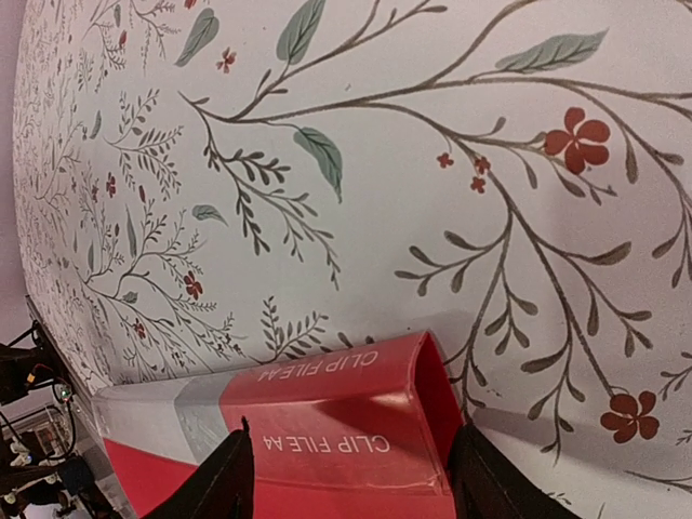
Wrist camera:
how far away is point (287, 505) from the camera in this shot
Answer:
Approximately 13.0 cm.
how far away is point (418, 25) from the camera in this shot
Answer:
Approximately 8.6 cm.
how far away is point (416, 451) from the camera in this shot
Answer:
Approximately 9.0 cm.
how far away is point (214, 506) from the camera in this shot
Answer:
Approximately 6.0 cm.
